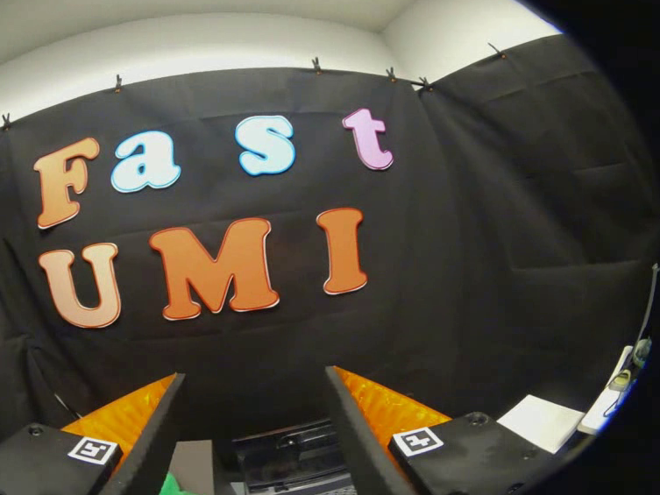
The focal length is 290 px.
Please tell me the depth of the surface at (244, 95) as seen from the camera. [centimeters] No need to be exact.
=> about 87 cm
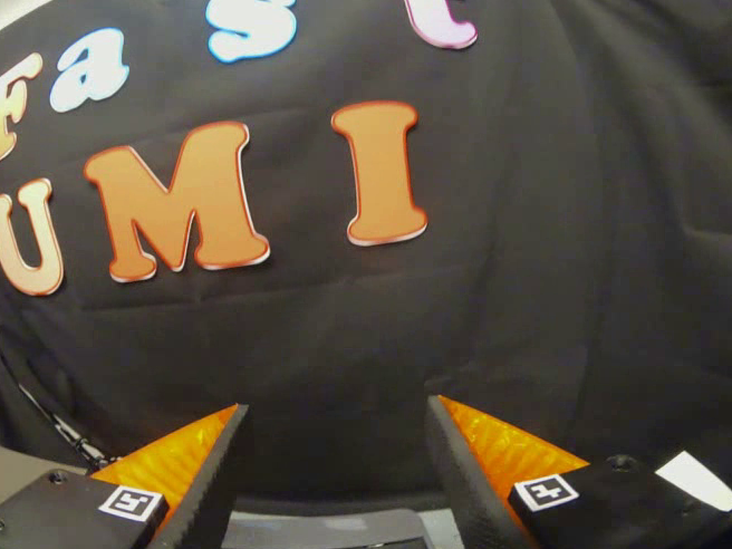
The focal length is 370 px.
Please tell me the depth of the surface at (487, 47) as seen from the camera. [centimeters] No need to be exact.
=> about 63 cm
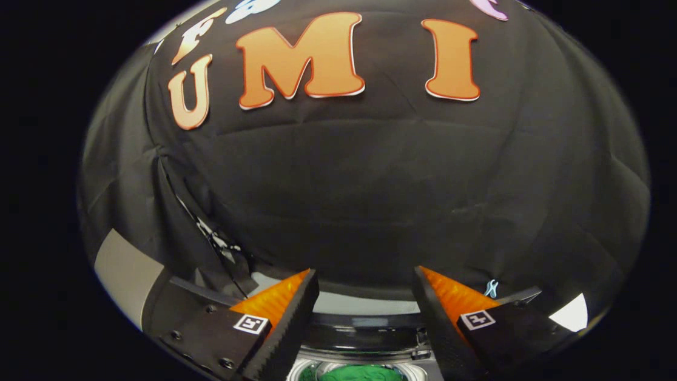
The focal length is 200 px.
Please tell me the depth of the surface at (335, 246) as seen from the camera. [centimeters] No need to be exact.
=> about 77 cm
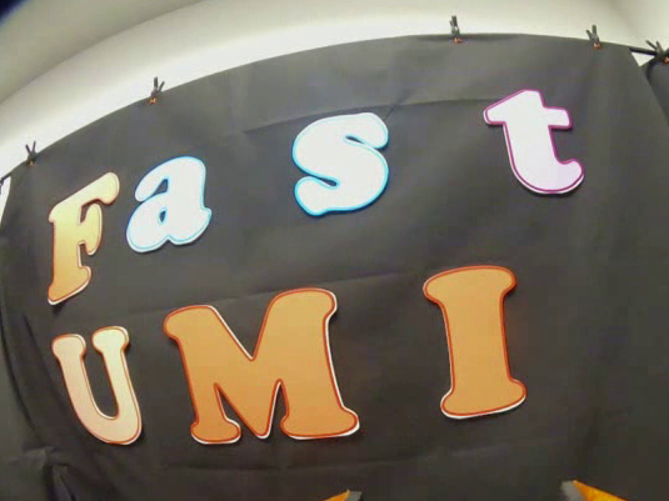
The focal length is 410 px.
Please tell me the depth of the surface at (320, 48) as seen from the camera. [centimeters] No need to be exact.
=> about 93 cm
